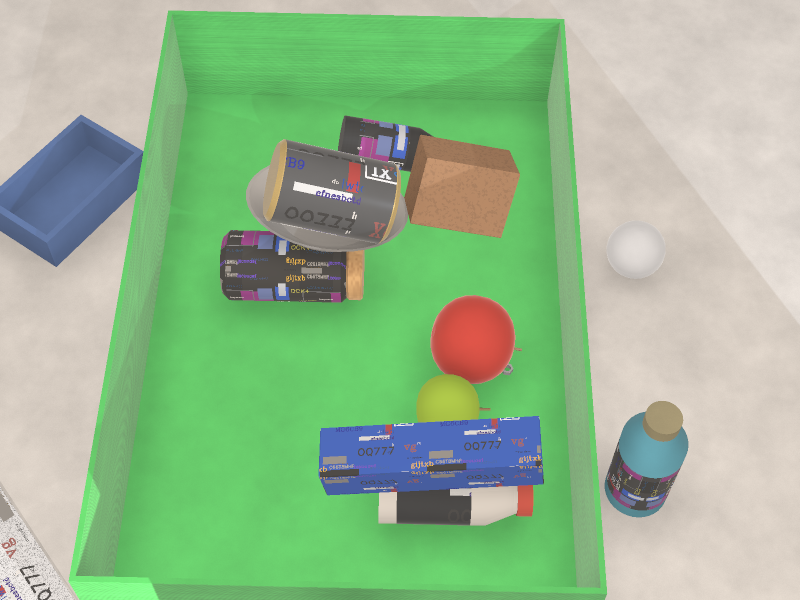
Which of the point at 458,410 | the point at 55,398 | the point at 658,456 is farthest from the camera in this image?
the point at 55,398

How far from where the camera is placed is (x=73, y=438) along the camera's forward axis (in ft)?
3.65

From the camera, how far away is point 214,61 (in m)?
1.30

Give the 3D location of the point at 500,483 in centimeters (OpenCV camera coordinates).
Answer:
(8.3, 15.1, 101.5)

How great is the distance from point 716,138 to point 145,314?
62.7 cm

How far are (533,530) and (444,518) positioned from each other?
3.30 inches

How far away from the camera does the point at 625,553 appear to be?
1057 millimetres

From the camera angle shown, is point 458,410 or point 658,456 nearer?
point 658,456

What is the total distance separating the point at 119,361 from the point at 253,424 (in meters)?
0.14

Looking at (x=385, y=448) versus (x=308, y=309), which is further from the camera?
(x=308, y=309)

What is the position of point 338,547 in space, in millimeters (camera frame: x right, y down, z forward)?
(-53, 212, 1055)

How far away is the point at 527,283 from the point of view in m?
1.21

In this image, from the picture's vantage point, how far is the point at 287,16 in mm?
1241

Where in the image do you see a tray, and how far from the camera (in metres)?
[68,189], 1.265 metres

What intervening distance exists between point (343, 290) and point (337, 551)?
245 mm

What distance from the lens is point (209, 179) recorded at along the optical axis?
127.4cm

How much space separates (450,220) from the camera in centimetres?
114.1

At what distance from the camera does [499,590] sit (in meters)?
0.91

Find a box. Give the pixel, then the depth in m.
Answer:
(461, 186), 1.124 m
